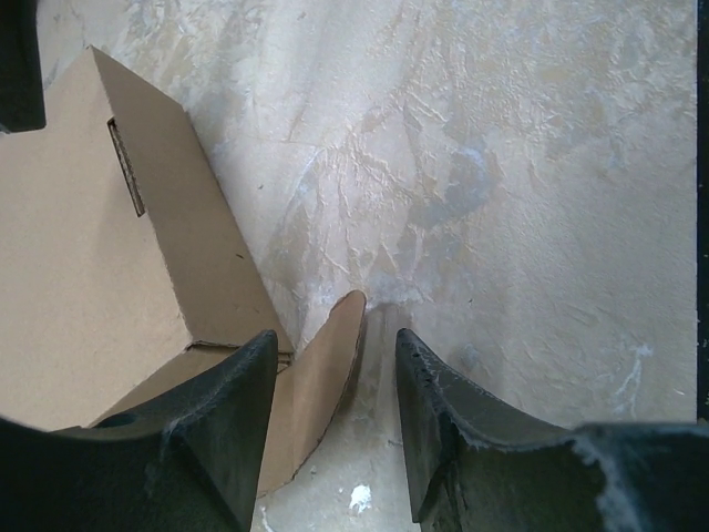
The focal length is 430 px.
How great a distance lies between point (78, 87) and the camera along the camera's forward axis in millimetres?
212

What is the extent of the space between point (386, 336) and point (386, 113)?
0.107 meters

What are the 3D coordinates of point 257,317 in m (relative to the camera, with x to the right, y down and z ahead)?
(-0.045, 0.021, 0.189)

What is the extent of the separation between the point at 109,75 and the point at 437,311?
197 millimetres

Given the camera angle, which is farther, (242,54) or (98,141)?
(242,54)

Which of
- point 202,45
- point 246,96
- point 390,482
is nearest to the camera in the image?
point 390,482

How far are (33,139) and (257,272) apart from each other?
0.135 metres

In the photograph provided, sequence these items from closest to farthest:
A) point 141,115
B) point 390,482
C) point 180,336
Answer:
point 180,336 < point 390,482 < point 141,115

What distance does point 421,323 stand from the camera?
17.6 centimetres

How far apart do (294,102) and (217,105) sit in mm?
58

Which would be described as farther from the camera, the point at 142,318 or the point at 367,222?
the point at 367,222

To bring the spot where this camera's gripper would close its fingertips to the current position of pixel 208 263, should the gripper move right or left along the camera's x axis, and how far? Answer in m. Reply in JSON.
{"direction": "left", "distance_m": 0.056}

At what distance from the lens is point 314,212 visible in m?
0.212

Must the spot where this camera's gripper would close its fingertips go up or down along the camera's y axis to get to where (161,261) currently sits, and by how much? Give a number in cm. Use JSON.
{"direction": "up", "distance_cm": 2.8}

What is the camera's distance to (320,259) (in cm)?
20.4

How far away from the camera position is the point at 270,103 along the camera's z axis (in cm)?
24.3

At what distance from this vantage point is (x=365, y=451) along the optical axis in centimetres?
17.3

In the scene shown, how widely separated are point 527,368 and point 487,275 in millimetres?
38

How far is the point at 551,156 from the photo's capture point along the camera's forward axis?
0.171 m

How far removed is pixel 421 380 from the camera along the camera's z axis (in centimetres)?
9.8

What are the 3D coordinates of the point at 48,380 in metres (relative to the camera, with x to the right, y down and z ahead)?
(-0.123, 0.044, 0.169)

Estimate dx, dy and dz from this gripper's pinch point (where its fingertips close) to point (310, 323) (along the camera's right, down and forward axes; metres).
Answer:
(-0.014, -0.001, 0.049)

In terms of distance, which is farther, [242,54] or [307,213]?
[242,54]

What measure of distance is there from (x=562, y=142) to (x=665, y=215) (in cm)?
4.6

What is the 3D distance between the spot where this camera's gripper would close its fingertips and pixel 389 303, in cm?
4.3

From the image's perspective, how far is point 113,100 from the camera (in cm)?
20.1

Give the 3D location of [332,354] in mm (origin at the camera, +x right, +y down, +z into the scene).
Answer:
(-10, 32, 166)
